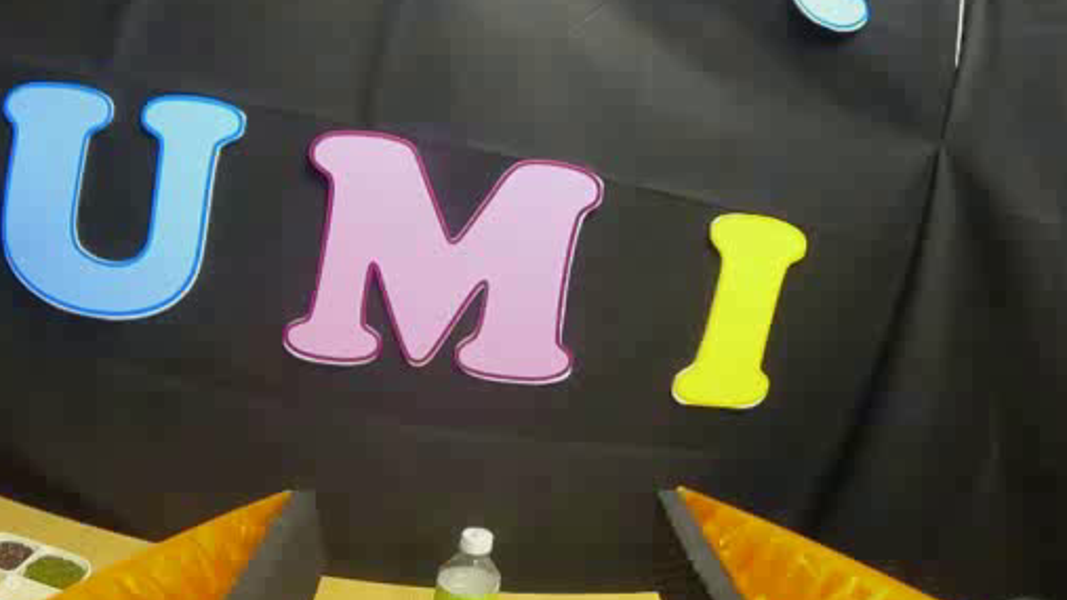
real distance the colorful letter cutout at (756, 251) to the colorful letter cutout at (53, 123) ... 37 inches.
